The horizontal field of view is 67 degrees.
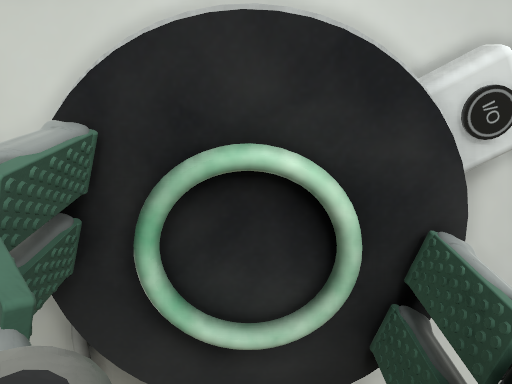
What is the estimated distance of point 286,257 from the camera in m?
0.133

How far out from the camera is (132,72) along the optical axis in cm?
11.2

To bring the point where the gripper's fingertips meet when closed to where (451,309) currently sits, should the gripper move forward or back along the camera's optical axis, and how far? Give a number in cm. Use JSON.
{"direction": "back", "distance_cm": 2.1}

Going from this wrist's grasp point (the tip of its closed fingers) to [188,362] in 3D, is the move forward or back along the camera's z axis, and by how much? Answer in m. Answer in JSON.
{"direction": "forward", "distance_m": 0.021}

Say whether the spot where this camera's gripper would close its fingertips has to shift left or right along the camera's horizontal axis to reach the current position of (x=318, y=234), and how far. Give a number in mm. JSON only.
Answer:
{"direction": "right", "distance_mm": 23}

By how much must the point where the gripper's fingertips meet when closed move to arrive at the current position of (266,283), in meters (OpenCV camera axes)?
(0.006, 0.012, 0.009)

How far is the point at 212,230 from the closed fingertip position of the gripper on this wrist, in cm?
1.4

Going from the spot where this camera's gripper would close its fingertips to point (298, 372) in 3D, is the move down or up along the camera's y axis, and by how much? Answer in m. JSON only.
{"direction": "down", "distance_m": 0.050}

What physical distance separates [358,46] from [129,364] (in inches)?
5.43

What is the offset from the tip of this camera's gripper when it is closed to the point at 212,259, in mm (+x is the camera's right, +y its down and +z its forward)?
(-13, 3, 6)

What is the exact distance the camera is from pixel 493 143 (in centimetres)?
13.2

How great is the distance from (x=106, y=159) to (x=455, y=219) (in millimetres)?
115

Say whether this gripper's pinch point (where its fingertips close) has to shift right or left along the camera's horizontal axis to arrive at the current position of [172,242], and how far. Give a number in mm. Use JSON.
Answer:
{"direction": "left", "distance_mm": 26}

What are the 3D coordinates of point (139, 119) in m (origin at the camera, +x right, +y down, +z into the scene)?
(-0.035, -0.022, 0.117)

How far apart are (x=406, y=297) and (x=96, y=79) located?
0.125 metres

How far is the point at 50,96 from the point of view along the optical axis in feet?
0.476

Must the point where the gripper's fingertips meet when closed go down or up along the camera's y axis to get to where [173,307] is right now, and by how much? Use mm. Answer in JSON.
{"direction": "down", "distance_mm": 18}

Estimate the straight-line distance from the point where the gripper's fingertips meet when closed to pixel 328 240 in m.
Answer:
0.027

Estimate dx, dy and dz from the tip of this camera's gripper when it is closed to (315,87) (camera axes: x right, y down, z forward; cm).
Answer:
(2.0, -5.1, -1.4)

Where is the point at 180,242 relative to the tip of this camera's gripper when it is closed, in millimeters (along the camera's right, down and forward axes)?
(-23, -3, 3)
